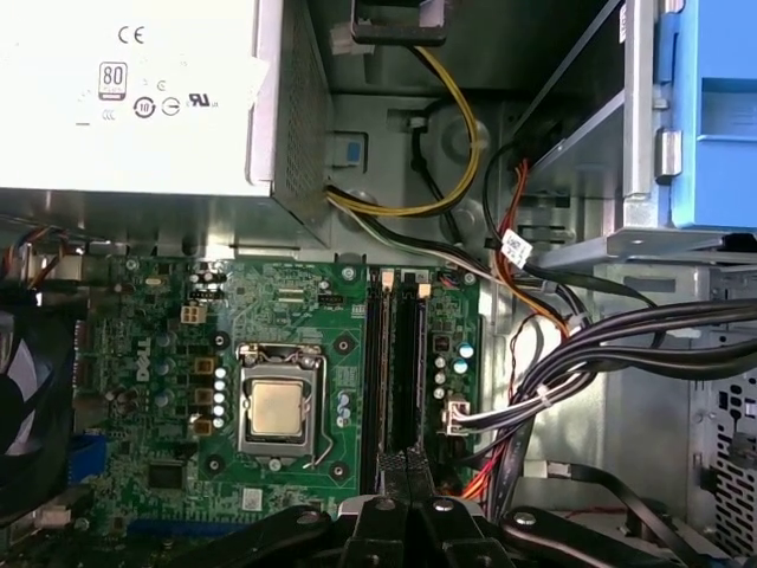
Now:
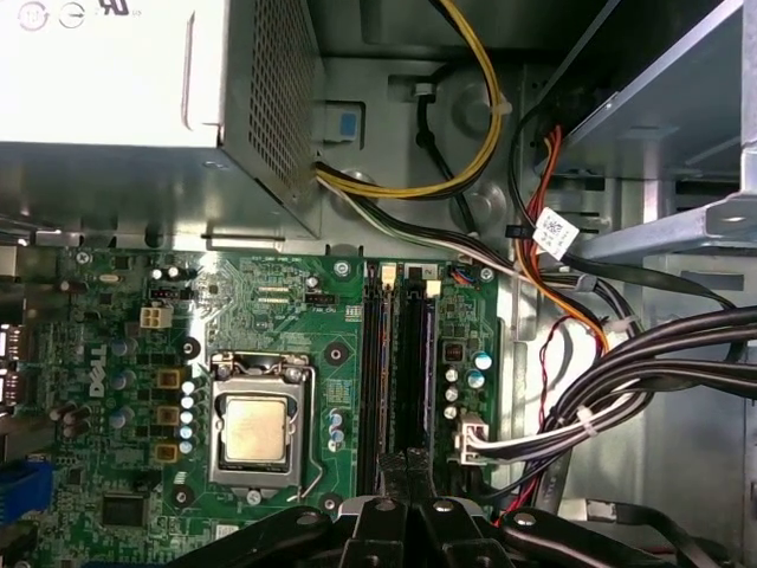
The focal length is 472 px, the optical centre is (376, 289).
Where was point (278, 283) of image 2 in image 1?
[295, 285]
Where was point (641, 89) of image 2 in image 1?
[579, 139]
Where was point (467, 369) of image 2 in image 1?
[453, 358]
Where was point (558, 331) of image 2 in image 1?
[530, 326]
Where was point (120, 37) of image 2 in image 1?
[203, 121]
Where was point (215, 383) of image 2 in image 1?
[243, 370]
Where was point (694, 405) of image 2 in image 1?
[647, 389]
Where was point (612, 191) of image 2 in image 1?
[576, 208]
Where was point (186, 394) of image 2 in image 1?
[218, 378]
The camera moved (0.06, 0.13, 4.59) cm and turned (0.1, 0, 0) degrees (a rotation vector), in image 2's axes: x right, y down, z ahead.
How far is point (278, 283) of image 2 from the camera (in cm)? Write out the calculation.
Match in image 1: (295, 285)
Lens distortion: small
With the camera's turn undone = (295, 285) rotated by (-0.1, 0, 0) degrees = (295, 286)
Parallax in x = 295 - 278 = 17 px
Pixels from centre = 295 - 376 = -81 px
Depth = (focal length × move right - pixels from centre × move ahead) / parallax = (472 × 0.06 - (-81) × 4.59) / 17 = (28.32 - (-371.79)) / 17 = 400.11 / 17 = 23.5 cm
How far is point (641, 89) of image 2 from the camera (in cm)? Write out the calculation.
Match in image 1: (579, 139)
Lens distortion: small
With the camera's turn undone = (579, 139) rotated by (-0.1, 0, 0) degrees = (579, 140)
Parallax in x = 579 - 641 = -62 px
Pixels from centre = 579 - 376 = 203 px
Depth = (focal length × move right - pixels from centre × move ahead) / parallax = (472 × 0.06 - 203 × 4.59) / (-62) = (28.32 - 931.77) / (-62) = -903.45 / (-62) = 14.6 cm
